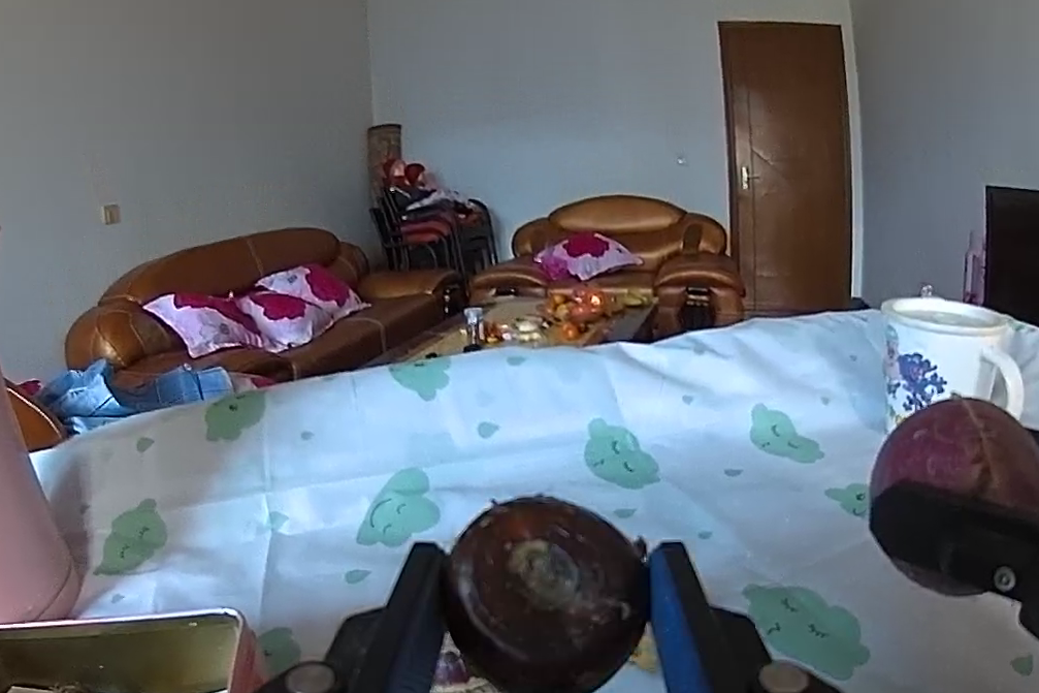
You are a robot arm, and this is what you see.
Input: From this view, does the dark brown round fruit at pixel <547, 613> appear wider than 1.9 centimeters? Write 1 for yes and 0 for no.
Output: 1
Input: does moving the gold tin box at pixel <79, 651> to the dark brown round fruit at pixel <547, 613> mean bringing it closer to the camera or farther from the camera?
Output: closer
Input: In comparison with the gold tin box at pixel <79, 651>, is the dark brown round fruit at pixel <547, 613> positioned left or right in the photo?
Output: right
